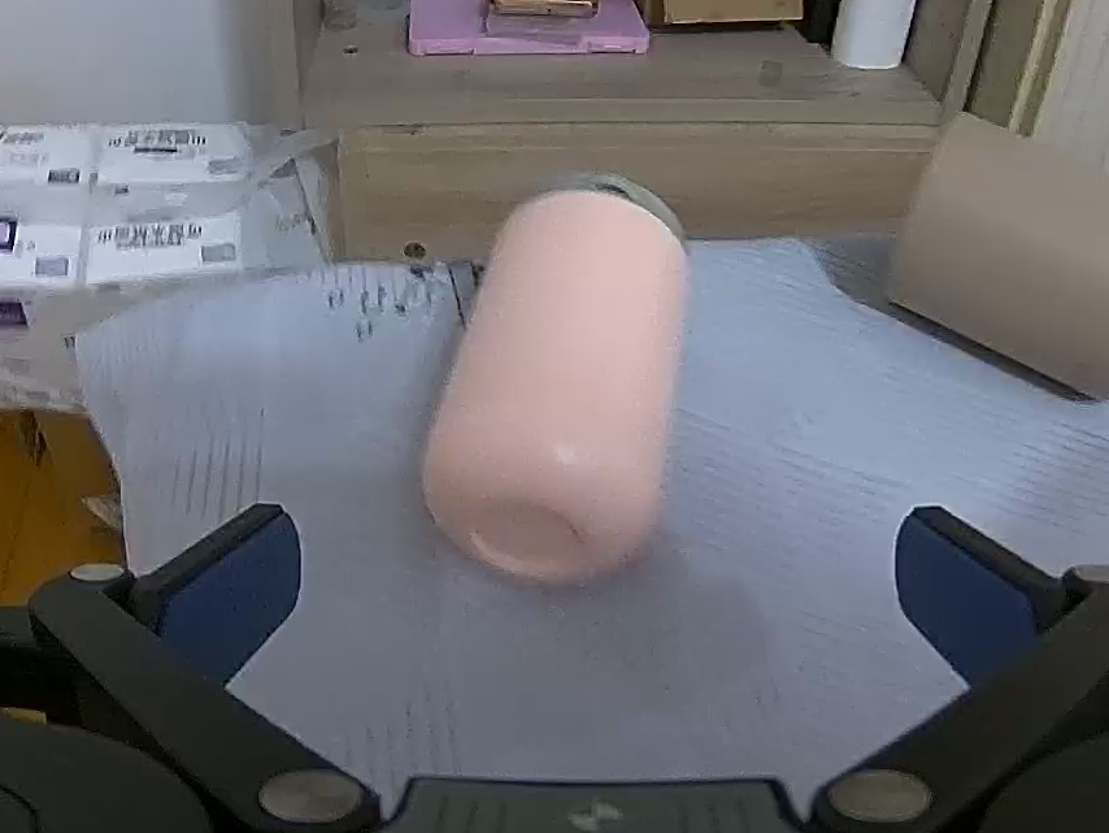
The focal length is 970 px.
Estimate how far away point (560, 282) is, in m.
0.261
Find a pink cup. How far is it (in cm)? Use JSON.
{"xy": [551, 428], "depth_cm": 22.8}
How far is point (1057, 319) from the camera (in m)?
0.304
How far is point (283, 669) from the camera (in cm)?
22.4
